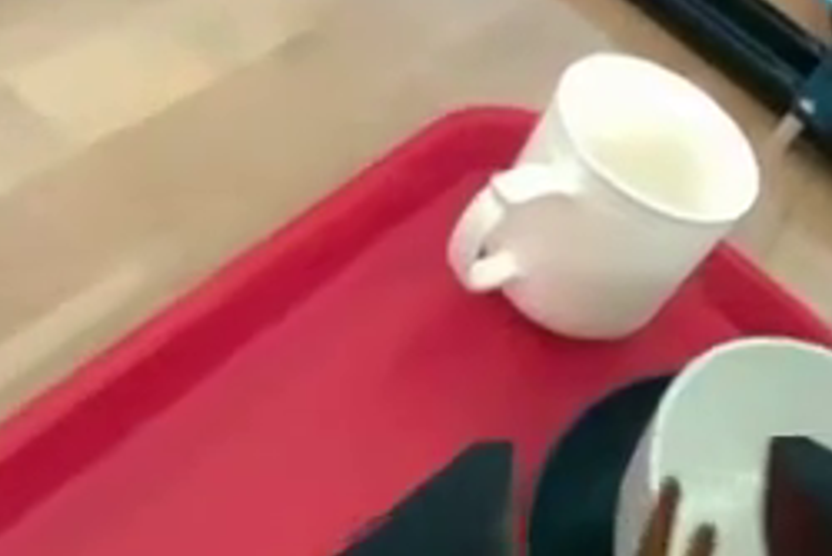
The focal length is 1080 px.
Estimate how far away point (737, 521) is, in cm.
39.7
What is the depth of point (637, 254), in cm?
41.1
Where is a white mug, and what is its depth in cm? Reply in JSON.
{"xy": [607, 238], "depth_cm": 40.5}
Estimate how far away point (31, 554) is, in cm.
31.9
